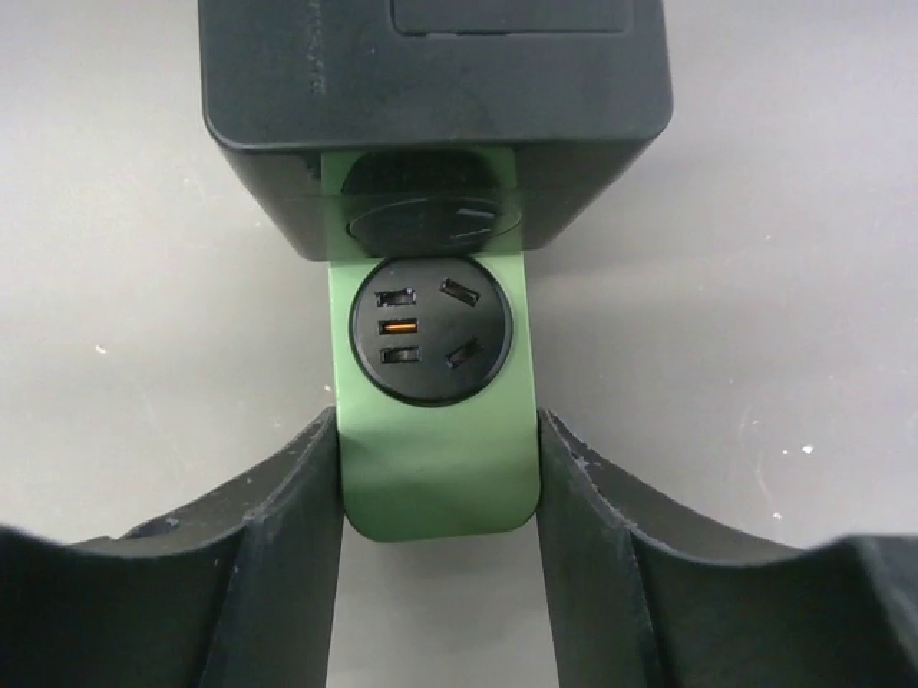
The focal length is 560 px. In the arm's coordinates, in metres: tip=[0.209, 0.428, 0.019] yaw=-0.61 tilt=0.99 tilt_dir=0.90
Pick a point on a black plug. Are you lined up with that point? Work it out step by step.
Black plug: at (431, 72)
Going straight down, the gripper lands at: (444, 424)
Gap right in the image ~ -0.010 m
Gap up in the image ~ 0.043 m
Image right, in the arm's axes = (cos(yaw), sin(yaw)) = (cos(-0.61), sin(-0.61)) = (0.820, -0.573)
Image up, in the arm's axes = (-sin(yaw), cos(yaw)) = (0.573, 0.820)
Move = gap right * image right + gap up * image up = -0.010 * (0.820, -0.573) + 0.043 * (0.573, 0.820) = (0.016, 0.041) m
New position = tip + move = (0.209, 0.428) + (0.016, 0.041) = (0.225, 0.469) m
Length of the move = sqrt(0.016**2 + 0.041**2) = 0.044 m
Lined up (within 0.02 m)? 0.044 >= 0.02, so no
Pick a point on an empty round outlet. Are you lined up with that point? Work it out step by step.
Empty round outlet: at (431, 333)
Going straight down, the gripper lands at: (444, 424)
Gap right in the image ~ -0.006 m
Gap up in the image ~ 0.020 m
Image right, in the arm's axes = (cos(yaw), sin(yaw)) = (cos(-0.61), sin(-0.61)) = (0.820, -0.573)
Image up, in the arm's axes = (-sin(yaw), cos(yaw)) = (0.573, 0.820)
Move = gap right * image right + gap up * image up = -0.006 * (0.820, -0.573) + 0.020 * (0.573, 0.820) = (0.007, 0.020) m
New position = tip + move = (0.209, 0.428) + (0.007, 0.020) = (0.216, 0.448) m
Length of the move = sqrt(0.007**2 + 0.020**2) = 0.021 m
Lined up (within 0.02 m)? 0.021 >= 0.02, so no
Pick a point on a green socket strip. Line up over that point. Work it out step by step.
Green socket strip: at (438, 495)
Going straight down, the gripper lands at: (444, 424)
Gap right in the image ~ -0.003 m
Gap up in the image ~ -0.015 m
Image right, in the arm's axes = (cos(yaw), sin(yaw)) = (cos(-0.61), sin(-0.61)) = (0.820, -0.573)
Image up, in the arm's axes = (-sin(yaw), cos(yaw)) = (0.573, 0.820)
Move = gap right * image right + gap up * image up = -0.003 * (0.820, -0.573) + (-0.015) * (0.573, 0.820) = (-0.011, -0.011) m
New position = tip + move = (0.209, 0.428) + (-0.011, -0.011) = (0.198, 0.417) m
Length of the move = sqrt((-0.011)**2 + (-0.011)**2) = 0.016 m
Lined up before moving (within 0.02 m)? 0.016 < 0.02, so yes
